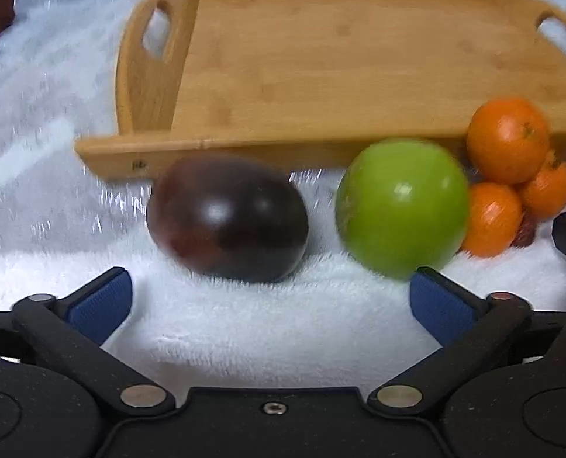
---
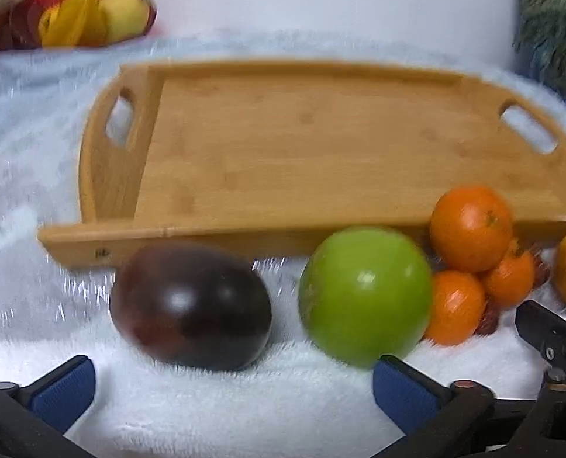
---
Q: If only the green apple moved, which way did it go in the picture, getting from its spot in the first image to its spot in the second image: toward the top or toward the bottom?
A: toward the bottom
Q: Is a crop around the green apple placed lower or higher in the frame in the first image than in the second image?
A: higher
